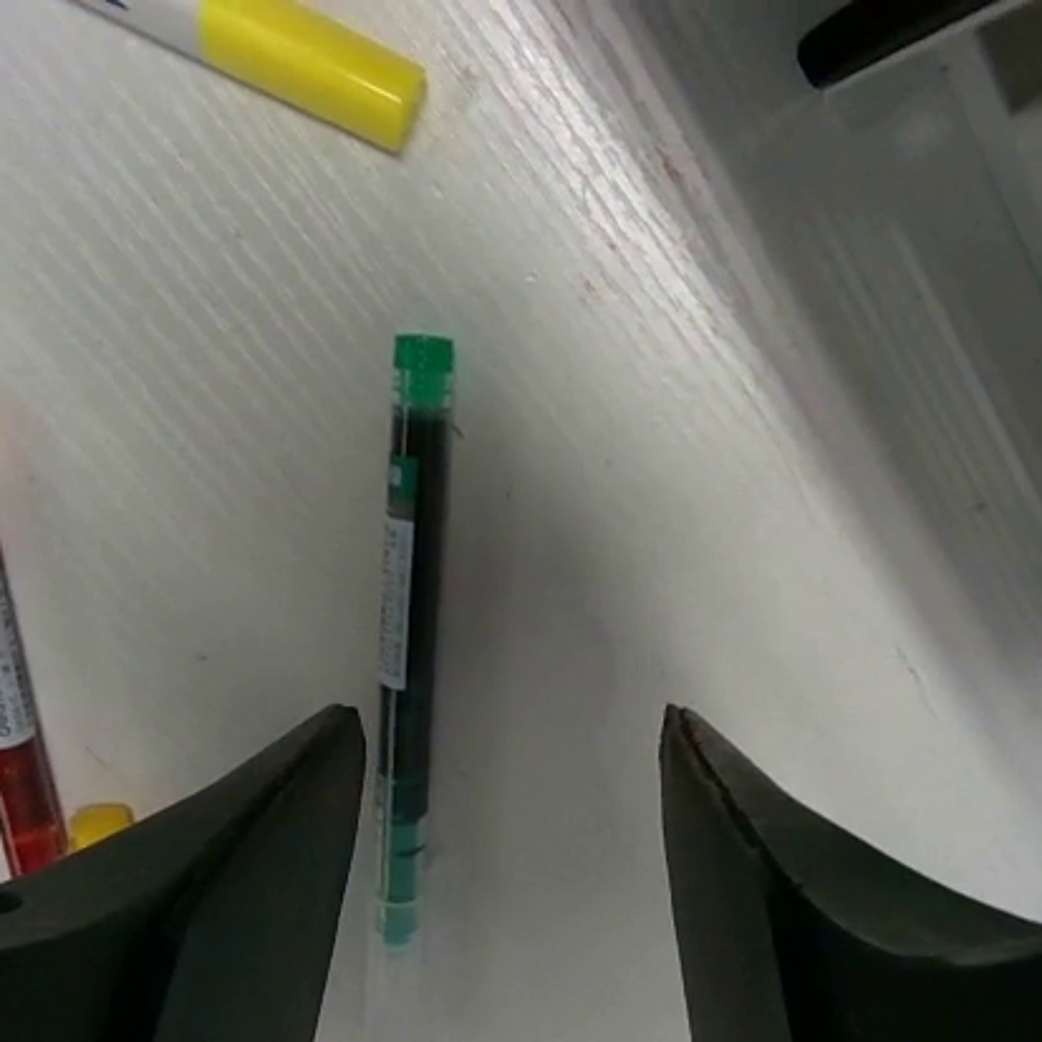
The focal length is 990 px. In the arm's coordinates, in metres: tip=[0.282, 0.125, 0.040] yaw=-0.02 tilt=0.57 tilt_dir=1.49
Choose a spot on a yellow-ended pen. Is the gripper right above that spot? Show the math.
Yellow-ended pen: at (278, 49)
Going straight down, the gripper lands at: (510, 659)
Gap right in the picture ≈ -0.032 m
Gap up in the picture ≈ 0.095 m
Picture right, in the arm's axes = (cos(yaw), sin(yaw)) = (cos(-0.02), sin(-0.02)) = (1.000, -0.020)
Picture up, in the arm's axes = (-sin(yaw), cos(yaw)) = (0.020, 1.000)
Move = gap right * picture right + gap up * picture up = -0.032 * (1.000, -0.020) + 0.095 * (0.020, 1.000) = (-0.030, 0.096) m
New position = tip + move = (0.282, 0.125) + (-0.030, 0.096) = (0.252, 0.221) m
Length of the move = sqrt((-0.030)^2 + 0.096^2) = 0.101 m
Lined up (within 0.02 m)? 0.101 >= 0.02, so no
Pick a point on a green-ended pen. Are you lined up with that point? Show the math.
Green-ended pen: at (425, 359)
Going straight down, the gripper lands at: (510, 659)
Gap right in the picture ≈ -0.013 m
Gap up in the picture ≈ 0.053 m
Picture right, in the arm's axes = (cos(yaw), sin(yaw)) = (cos(-0.02), sin(-0.02)) = (1.000, -0.020)
Picture up, in the arm's axes = (-sin(yaw), cos(yaw)) = (0.020, 1.000)
Move = gap right * picture right + gap up * picture up = -0.013 * (1.000, -0.020) + 0.053 * (0.020, 1.000) = (-0.012, 0.053) m
New position = tip + move = (0.282, 0.125) + (-0.012, 0.053) = (0.270, 0.178) m
Length of the move = sqrt((-0.012)^2 + 0.053^2) = 0.054 m
Lined up (within 0.02 m)? 0.054 >= 0.02, so no
